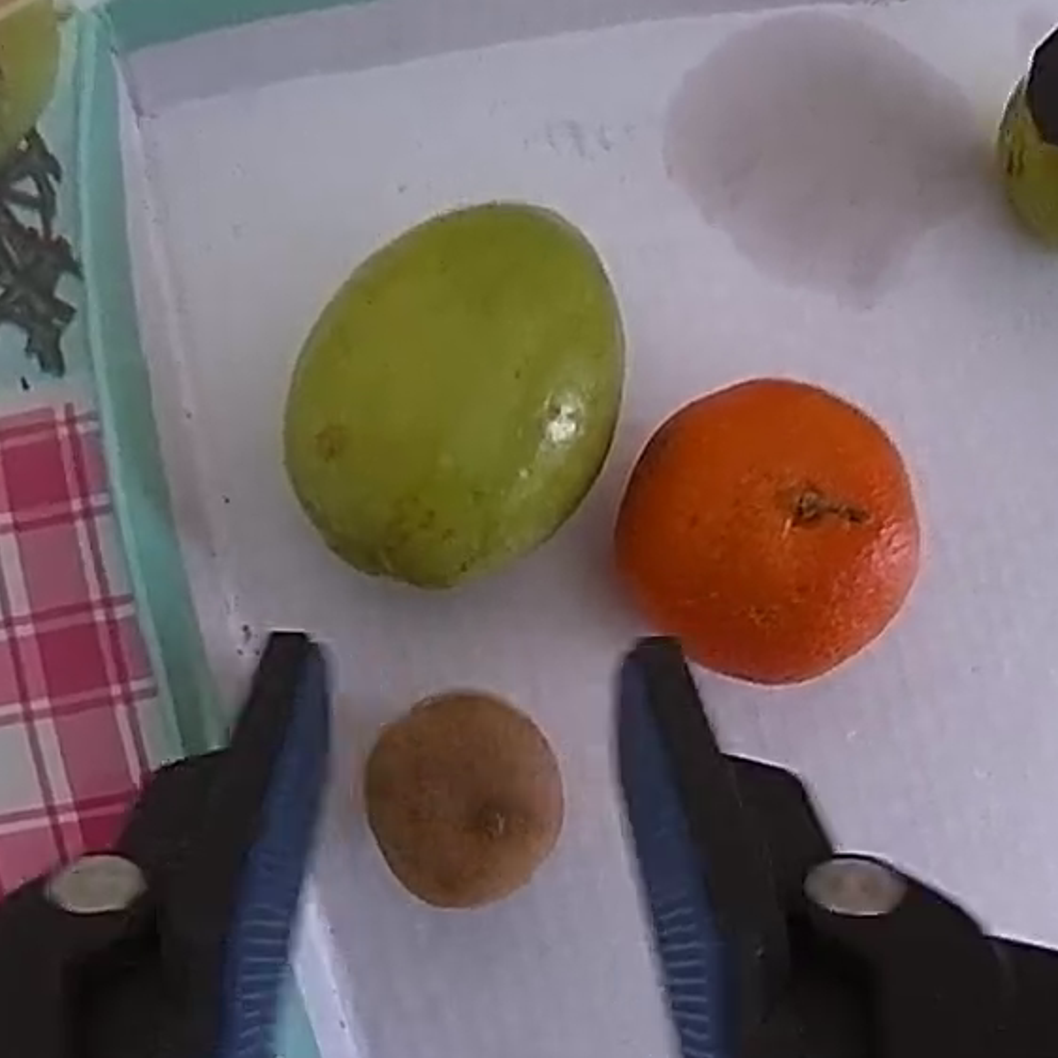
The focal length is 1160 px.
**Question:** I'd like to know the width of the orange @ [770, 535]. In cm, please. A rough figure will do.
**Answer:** 4cm

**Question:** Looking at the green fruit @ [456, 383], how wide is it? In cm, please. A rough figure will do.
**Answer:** 4cm

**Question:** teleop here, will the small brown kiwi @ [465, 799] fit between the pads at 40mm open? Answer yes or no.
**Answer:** yes

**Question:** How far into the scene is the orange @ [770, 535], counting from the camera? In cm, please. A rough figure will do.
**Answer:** 13cm

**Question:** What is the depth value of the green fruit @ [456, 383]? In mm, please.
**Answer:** 128mm

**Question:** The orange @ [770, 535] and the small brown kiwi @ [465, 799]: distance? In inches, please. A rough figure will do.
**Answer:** 2in

